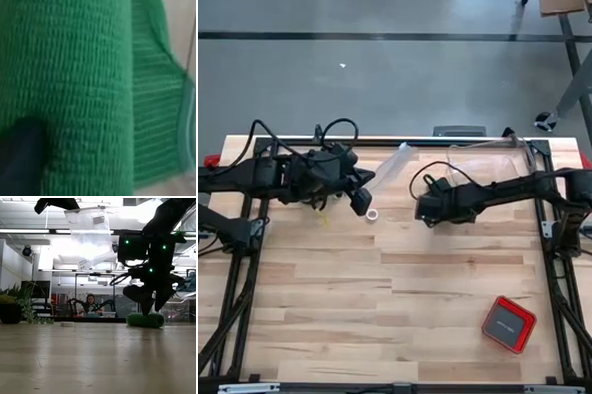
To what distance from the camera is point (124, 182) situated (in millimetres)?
112

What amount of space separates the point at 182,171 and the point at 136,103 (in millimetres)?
30

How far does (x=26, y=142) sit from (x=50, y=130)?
1.6 cm

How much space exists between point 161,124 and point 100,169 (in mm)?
50

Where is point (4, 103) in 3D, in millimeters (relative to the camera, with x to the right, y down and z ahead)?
(-24, 1, 107)

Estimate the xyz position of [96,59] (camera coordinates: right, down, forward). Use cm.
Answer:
(0.0, -1.0, 10.8)

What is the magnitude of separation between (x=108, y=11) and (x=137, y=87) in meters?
0.044

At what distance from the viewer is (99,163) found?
10.7 cm

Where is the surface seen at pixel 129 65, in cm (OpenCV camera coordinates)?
(0.9, -0.9, 11.9)

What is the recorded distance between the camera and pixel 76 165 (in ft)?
0.346

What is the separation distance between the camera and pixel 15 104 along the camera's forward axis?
0.349ft

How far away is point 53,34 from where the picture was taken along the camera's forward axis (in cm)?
10.6

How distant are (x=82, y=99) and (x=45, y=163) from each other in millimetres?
18

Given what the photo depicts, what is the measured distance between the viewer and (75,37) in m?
0.107

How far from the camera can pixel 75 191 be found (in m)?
0.105

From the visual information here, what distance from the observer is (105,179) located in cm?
10.8

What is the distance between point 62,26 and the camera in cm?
10.6
